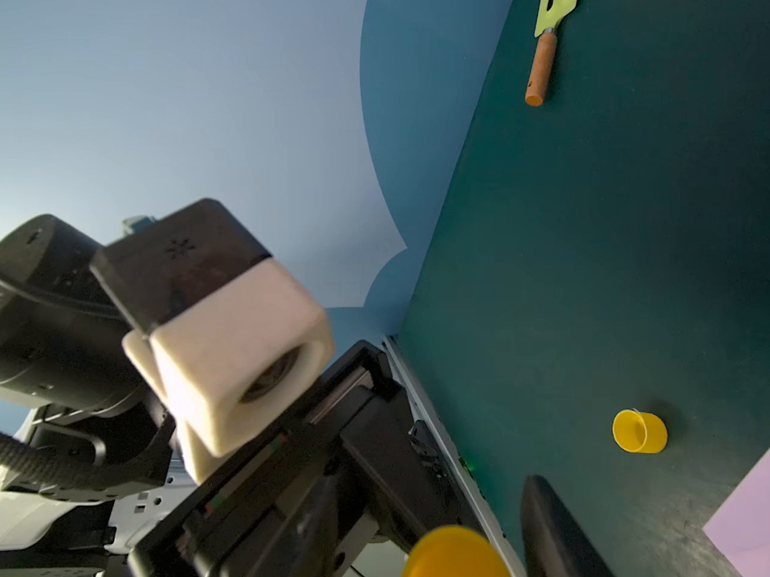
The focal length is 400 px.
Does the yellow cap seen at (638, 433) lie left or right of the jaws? right
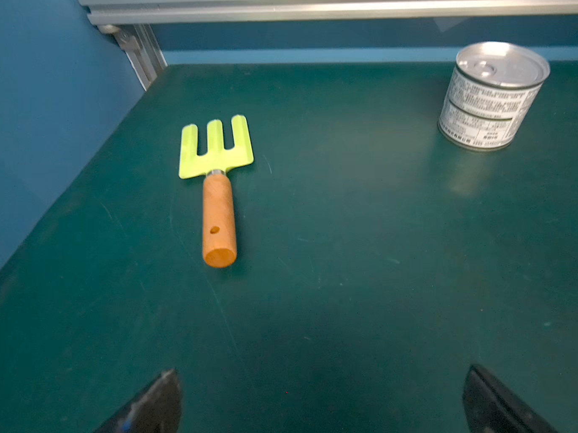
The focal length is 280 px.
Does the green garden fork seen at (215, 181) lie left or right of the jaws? left
